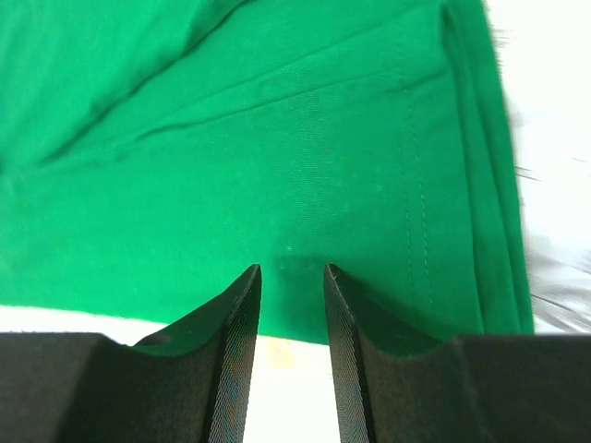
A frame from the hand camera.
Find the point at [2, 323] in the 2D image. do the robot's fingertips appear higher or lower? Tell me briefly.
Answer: In the 2D image, the robot's fingertips appear higher than the point at [2, 323].
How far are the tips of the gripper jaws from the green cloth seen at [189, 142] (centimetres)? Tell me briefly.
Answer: The separation between the fingertips and the green cloth seen at [189, 142] measures 8.5 centimetres.
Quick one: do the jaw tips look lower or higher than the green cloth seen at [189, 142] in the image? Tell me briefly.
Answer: The jaw tips are lower in the image.
